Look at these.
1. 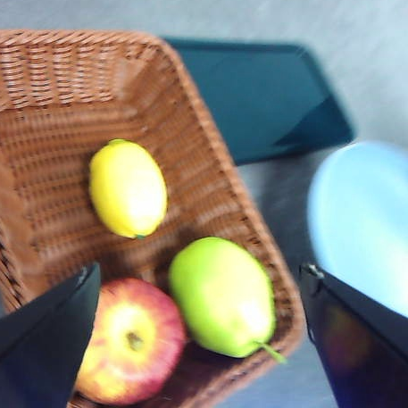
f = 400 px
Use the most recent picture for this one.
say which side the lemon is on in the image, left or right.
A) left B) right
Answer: A) left
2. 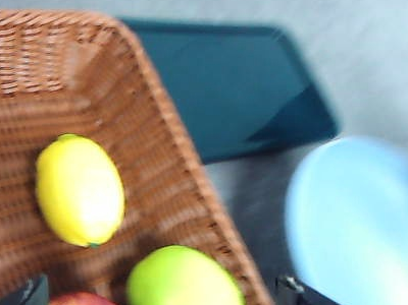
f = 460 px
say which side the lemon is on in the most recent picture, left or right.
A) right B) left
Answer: B) left
